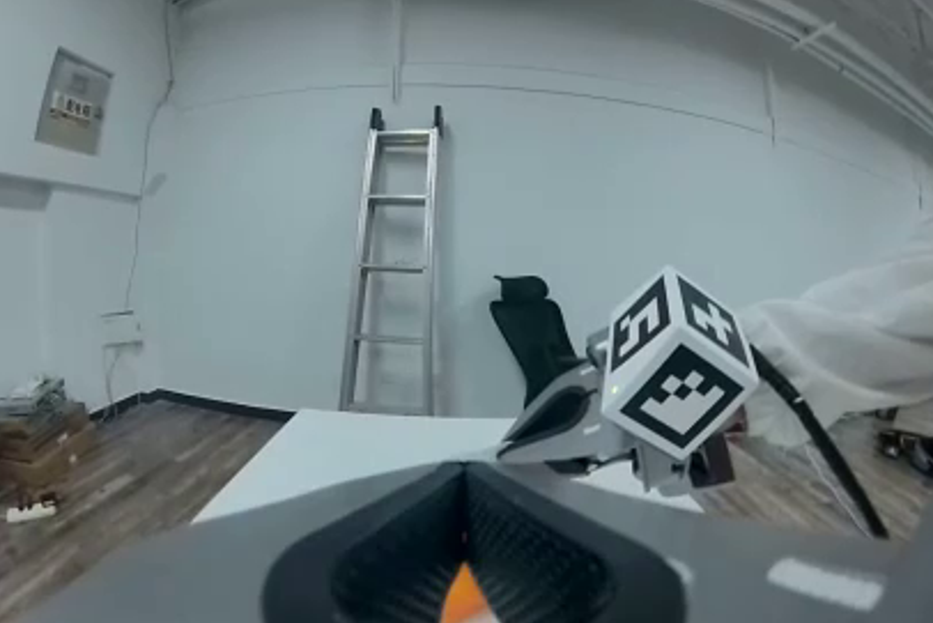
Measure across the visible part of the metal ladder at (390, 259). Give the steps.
Real span ≈ 38.9 cm
Endpoints: (357, 259), (437, 261)
Span in pixels = √((437 - 357)² + (261 - 259)²) = 80 px
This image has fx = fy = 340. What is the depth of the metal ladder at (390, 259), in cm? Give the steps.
Distance from the camera = focal length · real span / span in pixels = 340 · 38.9 / 80 = 165.3 cm
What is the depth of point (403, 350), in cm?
184.6
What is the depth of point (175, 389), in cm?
186.5
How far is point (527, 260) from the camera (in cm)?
178.4
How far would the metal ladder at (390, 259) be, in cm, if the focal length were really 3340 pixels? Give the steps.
Distance from the camera = focal length · real span / span in pixels = 3340 · 38.9 / 80 = 1624.1 cm
